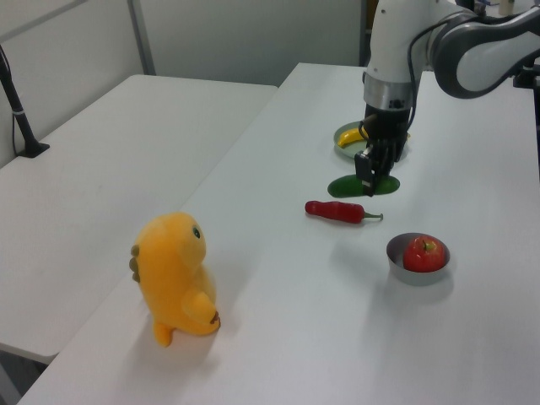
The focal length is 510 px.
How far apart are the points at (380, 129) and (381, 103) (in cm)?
5.0
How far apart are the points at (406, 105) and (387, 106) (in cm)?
3.1
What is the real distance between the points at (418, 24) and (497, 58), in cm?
12.8
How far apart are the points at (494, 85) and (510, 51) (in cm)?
5.1
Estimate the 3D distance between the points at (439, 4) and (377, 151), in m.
0.251
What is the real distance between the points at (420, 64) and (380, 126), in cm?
11.5
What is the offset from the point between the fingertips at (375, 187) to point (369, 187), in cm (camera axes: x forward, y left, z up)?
-3.6, 1.8, -0.1
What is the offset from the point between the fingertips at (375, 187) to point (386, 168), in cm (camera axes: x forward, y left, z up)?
-0.9, -1.9, 3.6
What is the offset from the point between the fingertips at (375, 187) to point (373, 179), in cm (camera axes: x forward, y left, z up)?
-5.1, 1.3, 1.4
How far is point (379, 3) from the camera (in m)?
0.781
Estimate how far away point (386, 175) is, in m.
0.975
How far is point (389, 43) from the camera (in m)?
0.780
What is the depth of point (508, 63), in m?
0.711
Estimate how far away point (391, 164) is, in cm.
96.1
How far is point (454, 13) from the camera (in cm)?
77.5
